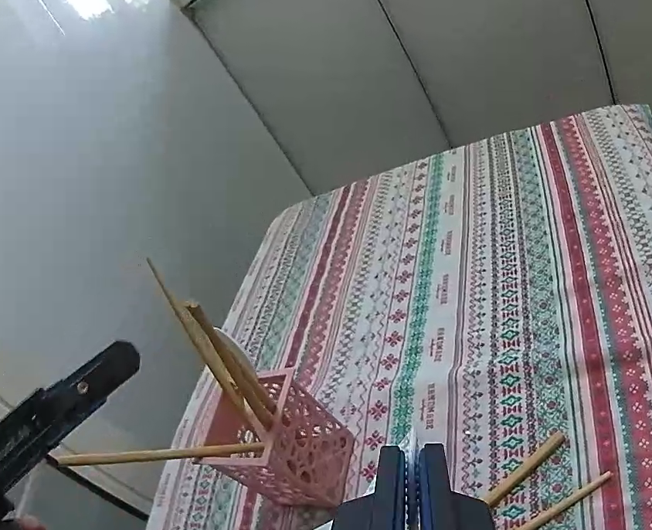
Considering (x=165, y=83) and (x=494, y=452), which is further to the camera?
(x=165, y=83)

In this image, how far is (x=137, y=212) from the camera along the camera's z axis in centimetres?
80.9

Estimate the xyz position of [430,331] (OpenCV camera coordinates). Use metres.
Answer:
(0.099, 0.063, 0.440)

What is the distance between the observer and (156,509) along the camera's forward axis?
18.13 inches

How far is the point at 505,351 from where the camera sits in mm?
376

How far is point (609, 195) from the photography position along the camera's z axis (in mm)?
433

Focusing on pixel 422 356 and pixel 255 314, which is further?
pixel 255 314

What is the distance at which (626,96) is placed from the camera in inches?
34.39

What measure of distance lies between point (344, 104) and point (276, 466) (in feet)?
3.138

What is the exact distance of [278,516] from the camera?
1.231ft

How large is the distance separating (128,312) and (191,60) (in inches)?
23.66

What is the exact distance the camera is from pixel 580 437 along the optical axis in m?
0.281

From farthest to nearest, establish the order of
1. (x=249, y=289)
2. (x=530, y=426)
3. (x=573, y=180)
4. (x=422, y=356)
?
1. (x=249, y=289)
2. (x=573, y=180)
3. (x=422, y=356)
4. (x=530, y=426)

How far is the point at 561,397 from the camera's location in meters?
0.311

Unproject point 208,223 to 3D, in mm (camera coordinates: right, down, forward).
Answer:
(-243, -88, 958)

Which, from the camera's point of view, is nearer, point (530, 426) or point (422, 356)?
point (530, 426)

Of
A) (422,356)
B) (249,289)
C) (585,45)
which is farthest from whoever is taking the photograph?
(585,45)

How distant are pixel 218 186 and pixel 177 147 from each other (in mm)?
131

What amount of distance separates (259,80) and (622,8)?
0.837 meters

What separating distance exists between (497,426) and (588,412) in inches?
2.79

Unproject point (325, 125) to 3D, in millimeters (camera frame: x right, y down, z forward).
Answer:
(-10, -349, 1159)

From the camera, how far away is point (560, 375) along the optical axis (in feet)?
1.059

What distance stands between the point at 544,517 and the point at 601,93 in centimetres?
97.1
